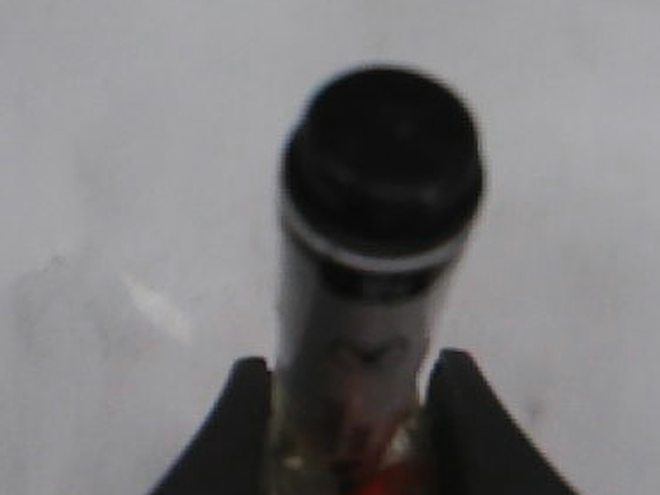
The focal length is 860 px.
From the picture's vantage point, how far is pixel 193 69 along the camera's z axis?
224mm

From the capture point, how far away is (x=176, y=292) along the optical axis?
0.211 m

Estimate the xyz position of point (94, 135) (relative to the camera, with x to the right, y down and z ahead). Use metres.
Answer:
(-0.062, -0.030, 0.228)

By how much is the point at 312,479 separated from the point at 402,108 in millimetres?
50

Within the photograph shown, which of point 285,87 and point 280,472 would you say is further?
point 285,87

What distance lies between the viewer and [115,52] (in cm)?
23.2

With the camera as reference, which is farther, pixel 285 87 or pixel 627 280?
pixel 285 87

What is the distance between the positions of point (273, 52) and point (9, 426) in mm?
112

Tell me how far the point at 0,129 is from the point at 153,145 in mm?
47

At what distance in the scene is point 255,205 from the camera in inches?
8.27

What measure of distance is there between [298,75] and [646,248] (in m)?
0.092

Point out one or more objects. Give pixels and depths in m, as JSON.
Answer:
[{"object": "white marker", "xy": [374, 237], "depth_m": 0.078}]

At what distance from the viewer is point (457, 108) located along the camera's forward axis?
78mm

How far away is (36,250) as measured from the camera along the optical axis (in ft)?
0.739

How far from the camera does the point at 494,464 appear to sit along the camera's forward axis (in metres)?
0.086

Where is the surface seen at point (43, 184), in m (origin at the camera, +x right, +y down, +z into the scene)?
(-0.075, -0.017, 0.229)

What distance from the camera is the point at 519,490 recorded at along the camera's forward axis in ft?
0.268

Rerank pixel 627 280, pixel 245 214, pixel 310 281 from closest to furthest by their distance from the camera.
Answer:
1. pixel 310 281
2. pixel 627 280
3. pixel 245 214
